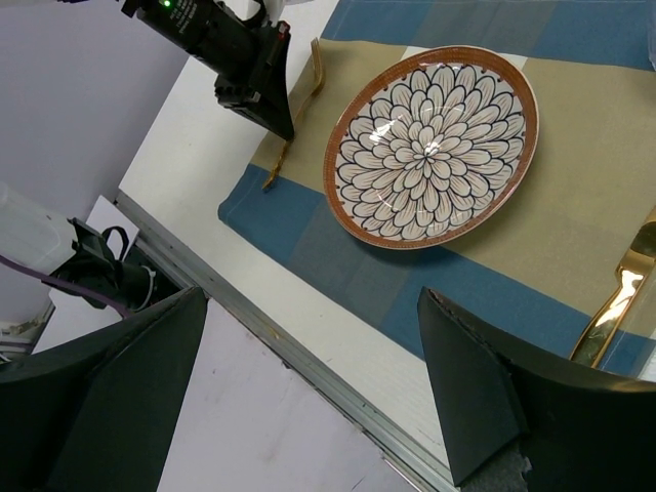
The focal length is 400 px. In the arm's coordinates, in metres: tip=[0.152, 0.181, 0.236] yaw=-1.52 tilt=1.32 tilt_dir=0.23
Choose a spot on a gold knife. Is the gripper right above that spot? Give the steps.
Gold knife: at (637, 263)
Where the gripper would land: (473, 358)
Offset right in the image ~ 0.121 m
Offset up in the image ~ 0.057 m
Image right, in the arm's axes = (cos(yaw), sin(yaw)) = (cos(-1.52), sin(-1.52)) = (0.051, -0.999)
Image up, in the arm's axes = (-sin(yaw), cos(yaw)) = (0.999, 0.051)
Move = offset right * image right + offset up * image up = 0.121 * (0.051, -0.999) + 0.057 * (0.999, 0.051) = (0.063, -0.118) m
New position = tip + move = (0.152, 0.181) + (0.063, -0.118) = (0.215, 0.063) m
Length of the move = sqrt(0.063**2 + (-0.118)**2) = 0.134 m
Lined up (within 0.02 m)? 0.134 >= 0.02, so no
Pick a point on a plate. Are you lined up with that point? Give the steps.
Plate: at (432, 148)
Where the gripper would land: (473, 358)
Offset right in the image ~ -0.013 m
Offset up in the image ~ 0.200 m
Image right, in the arm's axes = (cos(yaw), sin(yaw)) = (cos(-1.52), sin(-1.52)) = (0.051, -0.999)
Image up, in the arm's axes = (-sin(yaw), cos(yaw)) = (0.999, 0.051)
Move = offset right * image right + offset up * image up = -0.013 * (0.051, -0.999) + 0.200 * (0.999, 0.051) = (0.199, 0.023) m
New position = tip + move = (0.152, 0.181) + (0.199, 0.023) = (0.351, 0.204) m
Length of the move = sqrt(0.199**2 + 0.023**2) = 0.200 m
Lined up (within 0.02 m)? 0.200 >= 0.02, so no
